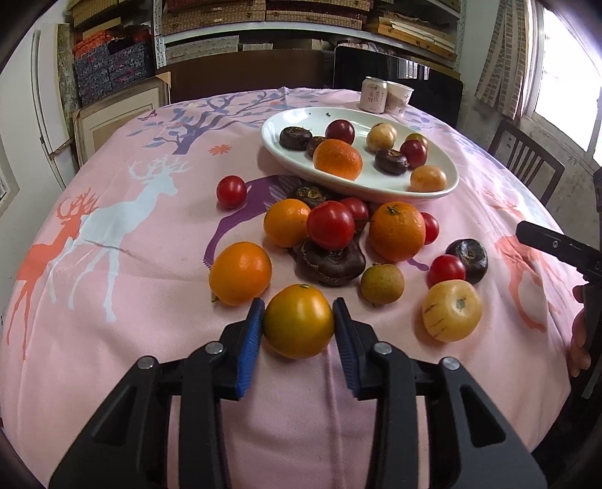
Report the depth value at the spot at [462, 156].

That's 32.9 cm.

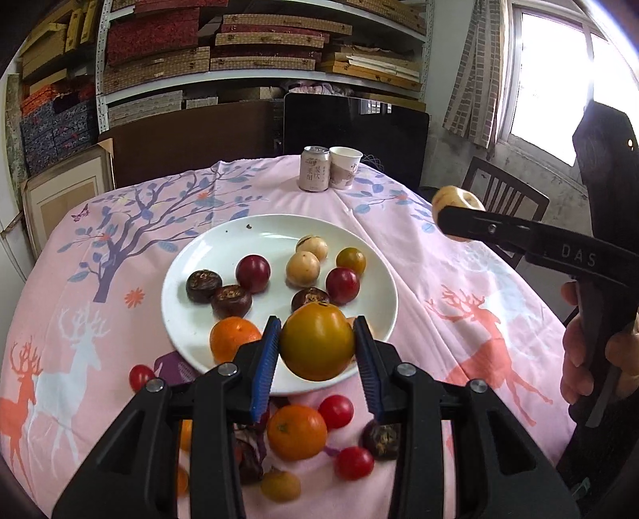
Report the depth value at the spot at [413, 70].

That's 114.2 cm.

